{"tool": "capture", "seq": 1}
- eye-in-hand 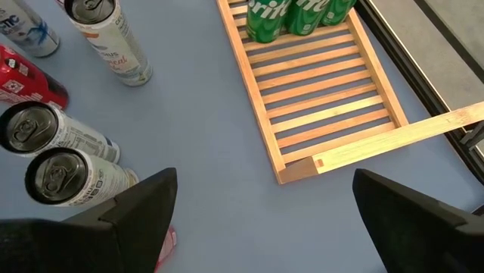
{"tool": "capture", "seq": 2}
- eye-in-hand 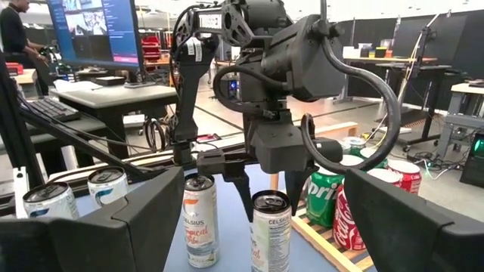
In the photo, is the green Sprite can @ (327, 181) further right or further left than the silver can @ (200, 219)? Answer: Right
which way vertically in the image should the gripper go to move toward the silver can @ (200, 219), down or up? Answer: Down
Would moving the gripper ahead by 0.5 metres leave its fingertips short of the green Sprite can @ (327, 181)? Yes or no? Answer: No
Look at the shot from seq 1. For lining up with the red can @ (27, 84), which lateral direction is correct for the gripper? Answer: Left
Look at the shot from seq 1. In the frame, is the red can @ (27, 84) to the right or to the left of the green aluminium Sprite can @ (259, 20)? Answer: Left
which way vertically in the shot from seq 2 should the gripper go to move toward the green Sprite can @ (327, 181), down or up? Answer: Down
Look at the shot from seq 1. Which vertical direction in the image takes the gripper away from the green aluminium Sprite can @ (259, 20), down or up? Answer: Down
